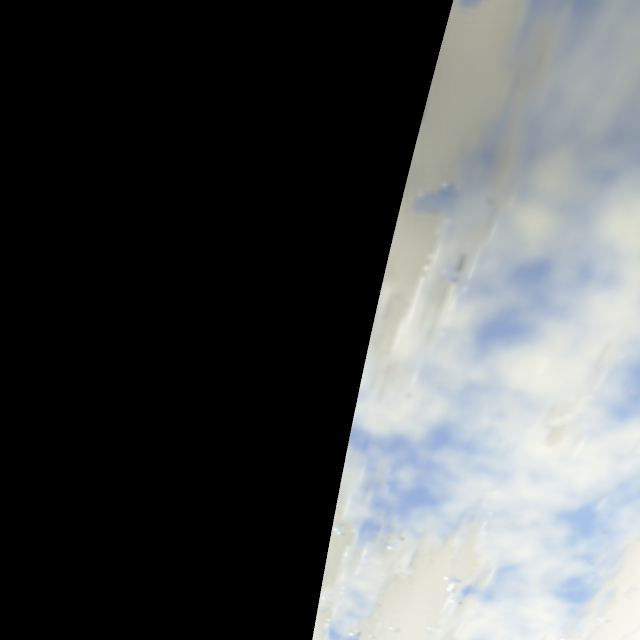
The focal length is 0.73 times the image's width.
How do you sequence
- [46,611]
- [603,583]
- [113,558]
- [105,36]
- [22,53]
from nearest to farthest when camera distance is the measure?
[22,53] → [105,36] → [46,611] → [603,583] → [113,558]

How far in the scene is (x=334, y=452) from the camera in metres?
0.027

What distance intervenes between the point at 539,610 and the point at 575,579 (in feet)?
0.101

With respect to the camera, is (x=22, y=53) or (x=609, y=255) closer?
(x=22, y=53)

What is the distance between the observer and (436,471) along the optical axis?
0.212m

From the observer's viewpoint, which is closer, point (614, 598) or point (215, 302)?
point (215, 302)

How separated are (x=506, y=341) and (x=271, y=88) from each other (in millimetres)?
122

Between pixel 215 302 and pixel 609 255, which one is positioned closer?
pixel 609 255

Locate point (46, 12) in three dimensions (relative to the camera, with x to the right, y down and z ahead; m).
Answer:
(-0.075, -0.084, 0.129)

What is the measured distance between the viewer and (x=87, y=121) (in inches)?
6.22

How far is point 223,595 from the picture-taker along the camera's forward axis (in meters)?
0.302

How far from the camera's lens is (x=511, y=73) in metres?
0.135

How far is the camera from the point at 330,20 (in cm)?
14.5

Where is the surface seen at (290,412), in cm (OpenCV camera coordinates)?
(-1.4, 4.3, 22.2)

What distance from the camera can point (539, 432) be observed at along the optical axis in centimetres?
19.4

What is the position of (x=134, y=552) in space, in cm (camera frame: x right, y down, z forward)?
(-11.4, 14.3, 29.2)

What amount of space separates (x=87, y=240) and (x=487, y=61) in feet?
0.477

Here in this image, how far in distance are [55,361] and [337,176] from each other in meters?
0.121

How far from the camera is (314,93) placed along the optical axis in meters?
0.156

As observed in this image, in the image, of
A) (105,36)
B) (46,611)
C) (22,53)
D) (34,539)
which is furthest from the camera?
(46,611)

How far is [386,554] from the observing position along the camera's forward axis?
0.798ft

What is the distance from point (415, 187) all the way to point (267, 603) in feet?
0.896

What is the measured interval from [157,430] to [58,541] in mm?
61
